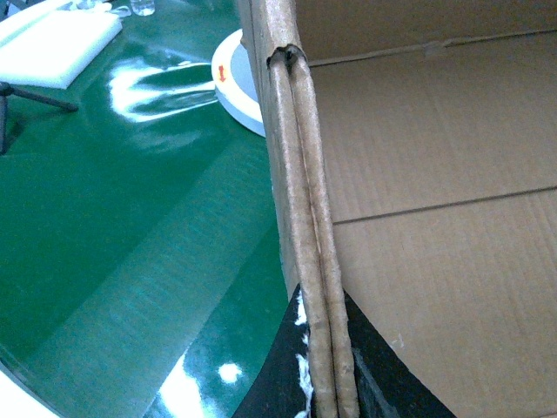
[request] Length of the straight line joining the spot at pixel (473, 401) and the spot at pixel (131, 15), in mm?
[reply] 1170 mm
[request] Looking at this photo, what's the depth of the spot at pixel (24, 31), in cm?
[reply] 83.2 cm
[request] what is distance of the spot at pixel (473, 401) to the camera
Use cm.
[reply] 22.7 cm
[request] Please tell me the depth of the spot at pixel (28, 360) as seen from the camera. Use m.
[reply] 0.389 m
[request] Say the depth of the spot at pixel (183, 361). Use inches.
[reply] 15.5 in
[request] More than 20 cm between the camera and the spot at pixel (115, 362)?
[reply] yep
